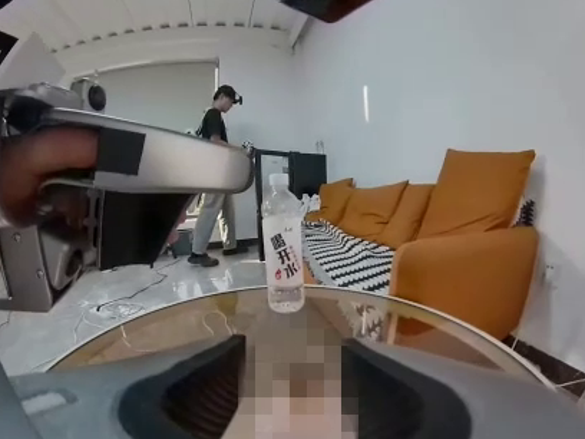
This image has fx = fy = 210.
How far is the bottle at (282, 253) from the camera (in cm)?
37.1
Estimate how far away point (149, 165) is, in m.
0.093
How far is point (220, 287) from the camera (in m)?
1.676
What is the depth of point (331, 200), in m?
1.791
